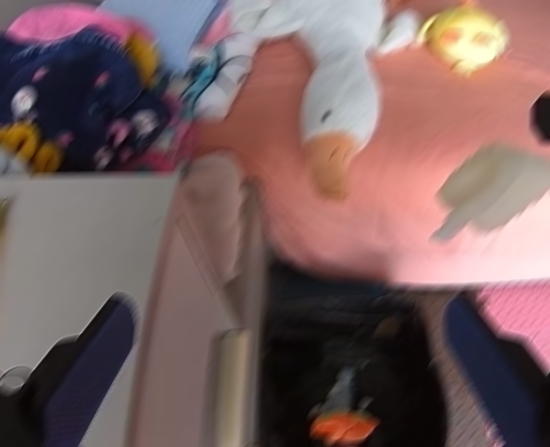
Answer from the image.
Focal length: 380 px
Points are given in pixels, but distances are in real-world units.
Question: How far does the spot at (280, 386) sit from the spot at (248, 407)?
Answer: approx. 26 centimetres

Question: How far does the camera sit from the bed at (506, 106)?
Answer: approx. 71 centimetres

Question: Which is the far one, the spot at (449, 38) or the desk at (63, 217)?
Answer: the spot at (449, 38)

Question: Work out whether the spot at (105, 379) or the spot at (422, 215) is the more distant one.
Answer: the spot at (422, 215)

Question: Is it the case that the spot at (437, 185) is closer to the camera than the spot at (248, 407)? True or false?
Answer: false

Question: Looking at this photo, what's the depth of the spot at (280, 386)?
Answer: approx. 78 centimetres

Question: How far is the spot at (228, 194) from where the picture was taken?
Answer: approx. 61 centimetres

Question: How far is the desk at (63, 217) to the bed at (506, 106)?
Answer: approx. 86 centimetres

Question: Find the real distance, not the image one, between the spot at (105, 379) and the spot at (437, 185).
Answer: approx. 68 centimetres

